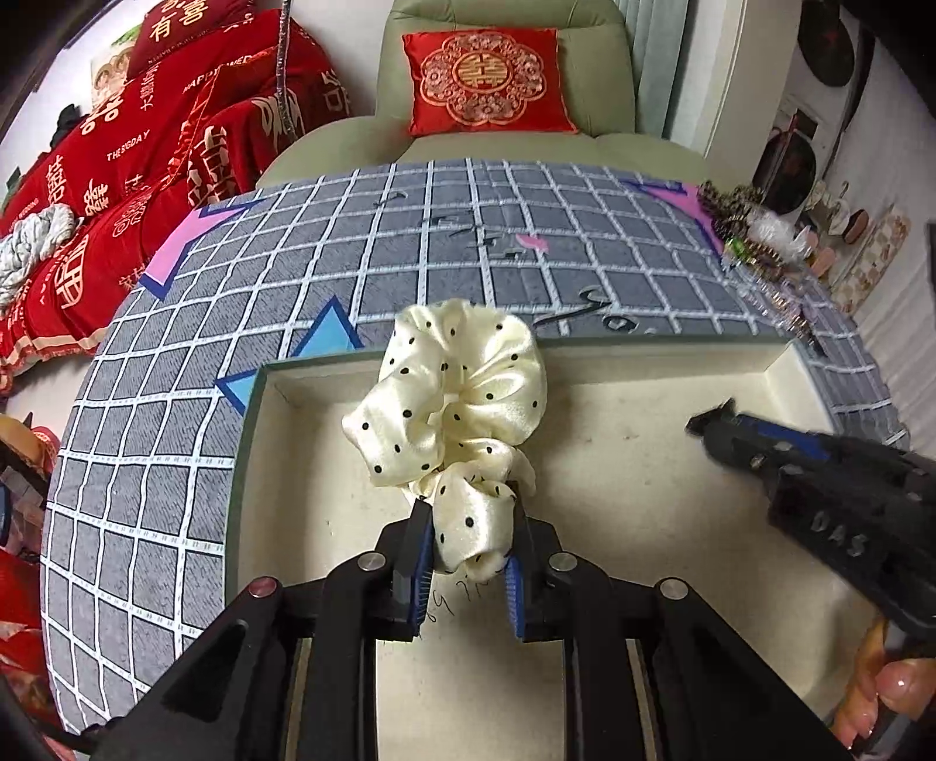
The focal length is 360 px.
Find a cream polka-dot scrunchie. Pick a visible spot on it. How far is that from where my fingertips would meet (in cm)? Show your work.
Where the fingertips would meet: at (471, 494), depth ≈ 13.1 cm
Cream polka-dot scrunchie: at (460, 392), depth ≈ 12.2 cm
Forward = object depth - fingertip depth = 12.2 - 13.1 = -0.9 cm
Right of the fingertips ≈ -0.4 cm
Down from the fingertips ≈ -3.8 cm
Straight-line distance = sqrt(forward^2 + right^2 + down^2) = sqrt((-0.9)^2 + (-0.4)^2 + (-3.8)^2) = 3.9 cm
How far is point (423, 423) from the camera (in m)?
0.109
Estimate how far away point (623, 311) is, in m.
0.201
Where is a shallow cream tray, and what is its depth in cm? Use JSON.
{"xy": [632, 495], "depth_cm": 13.8}
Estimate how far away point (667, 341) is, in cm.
14.8
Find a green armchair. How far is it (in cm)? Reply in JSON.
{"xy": [336, 151], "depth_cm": 50.0}
